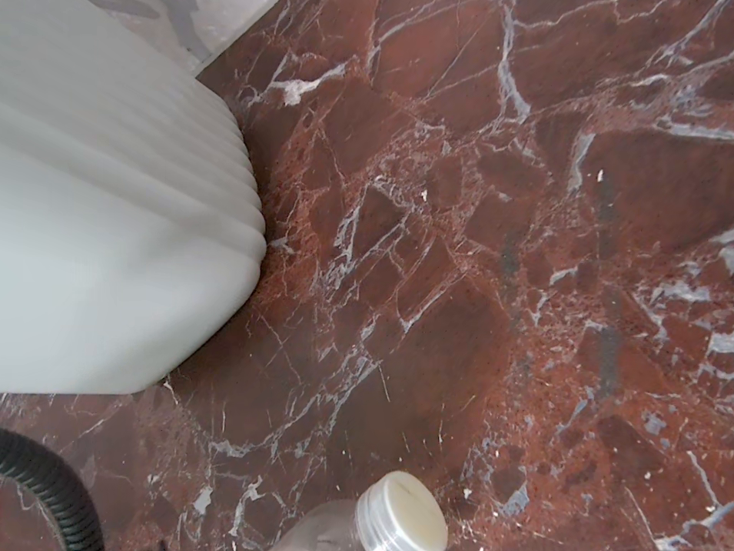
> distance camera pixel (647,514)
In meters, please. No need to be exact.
about 0.20 meters
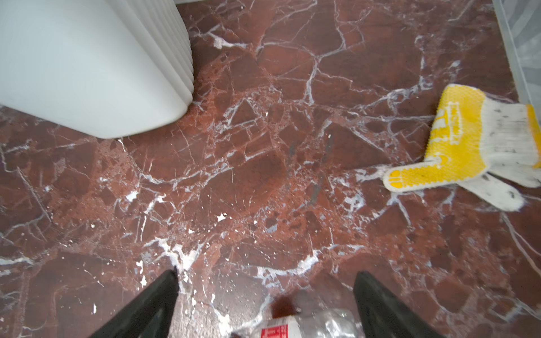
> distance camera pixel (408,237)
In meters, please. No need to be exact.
about 0.24 meters
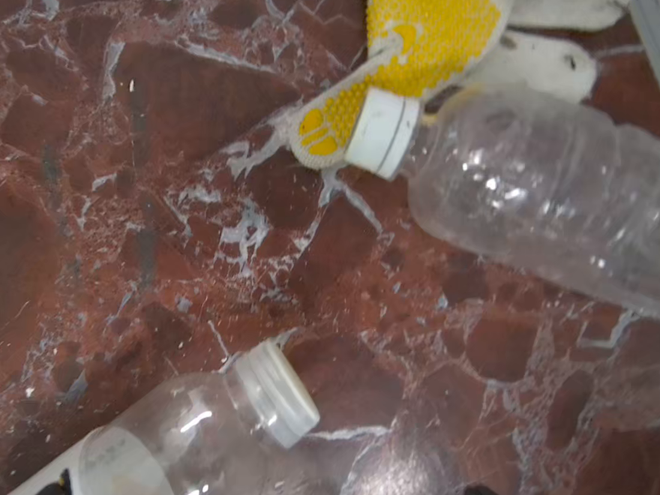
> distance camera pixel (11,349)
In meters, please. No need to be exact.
about 0.18 meters
